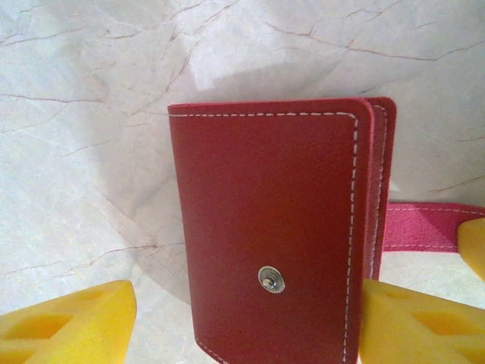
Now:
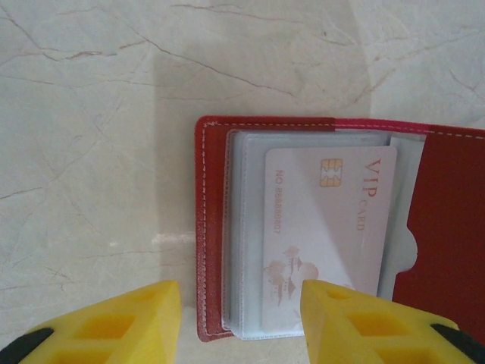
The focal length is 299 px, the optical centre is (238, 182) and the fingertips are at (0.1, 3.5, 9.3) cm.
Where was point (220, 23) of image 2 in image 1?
[13, 55]
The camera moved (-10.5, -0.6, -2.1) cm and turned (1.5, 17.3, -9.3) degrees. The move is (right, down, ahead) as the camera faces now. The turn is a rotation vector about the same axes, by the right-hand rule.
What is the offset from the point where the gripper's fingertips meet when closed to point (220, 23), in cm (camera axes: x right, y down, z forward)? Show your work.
Same point in image 1: (13, 55)
Lens distortion: small
Without the rotation = (13, 55) rotated by (-1.5, -17.3, 9.3) degrees = (-135, -32)
Disparity in x = -135 - 220 = -355 px
Pixels from centre = -135 - 238 = -373 px
Depth = (focal length * move right - pixels from centre * move ahead) / disparity = (299 * (-10.5) - (-373) * (-2.1)) / (-355) = (-3139.5 - 783.3) / (-355) = -3922.8 / (-355) = 11.1 cm
Right of the camera = (x - centre x) * depth / focal length = (220 - 238) * 11.1 / 299 = -0.7 cm
Down from the camera = (y - centre y) * depth / focal length = (23 - 182) * 11.1 / 299 = -5.9 cm
From the fingertips = (right, down, depth) - fingertips = (-0.7, -5.9, 11.1) - (0.1, 3.5, 9.3) = (-0.8, -9.4, 1.8) cm
If I closed now, would that point be between the fingertips? no
